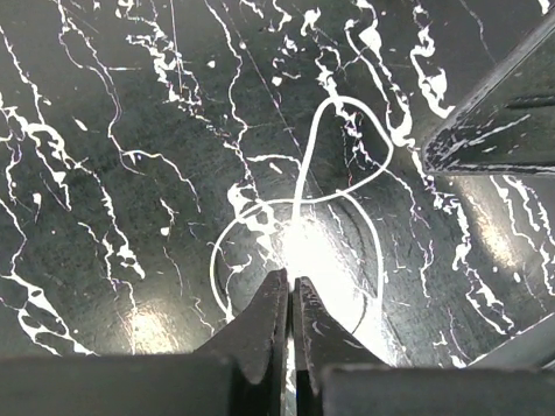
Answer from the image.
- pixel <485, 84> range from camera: 148 mm
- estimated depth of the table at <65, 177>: 326 mm
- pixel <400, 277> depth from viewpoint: 333 mm
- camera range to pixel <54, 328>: 316 mm
